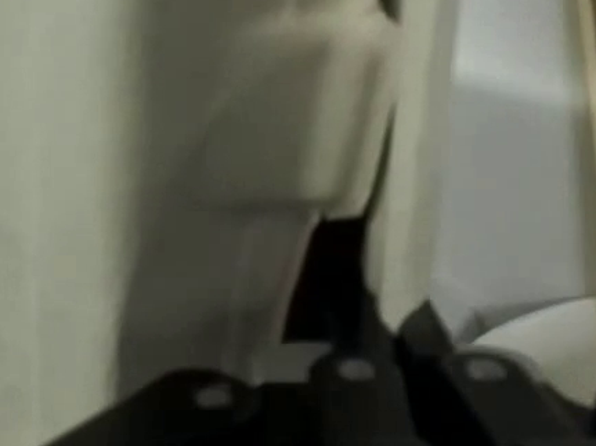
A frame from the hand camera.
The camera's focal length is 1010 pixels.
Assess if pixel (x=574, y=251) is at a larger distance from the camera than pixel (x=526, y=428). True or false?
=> True
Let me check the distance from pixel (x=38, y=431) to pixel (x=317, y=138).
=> Approximately 6.5 cm.
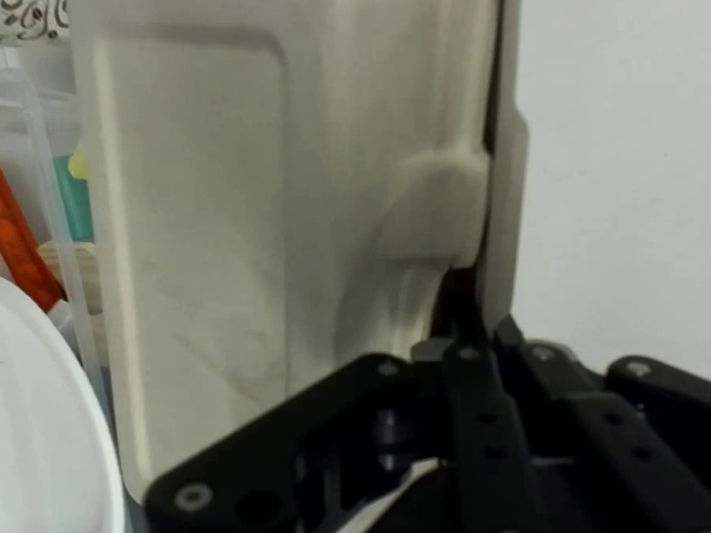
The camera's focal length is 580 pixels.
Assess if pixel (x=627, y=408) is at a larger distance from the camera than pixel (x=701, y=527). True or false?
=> True
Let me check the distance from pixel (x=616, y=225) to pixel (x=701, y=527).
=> Approximately 22.9 cm.
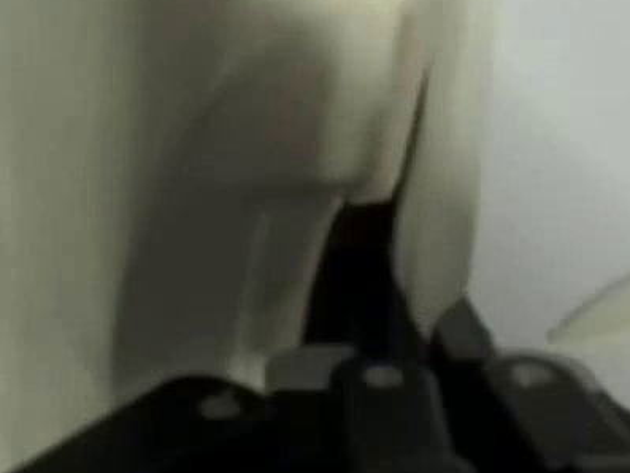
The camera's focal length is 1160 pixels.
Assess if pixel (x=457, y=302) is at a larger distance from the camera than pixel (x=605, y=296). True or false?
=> False
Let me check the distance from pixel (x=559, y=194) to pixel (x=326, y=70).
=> Approximately 24.4 cm.
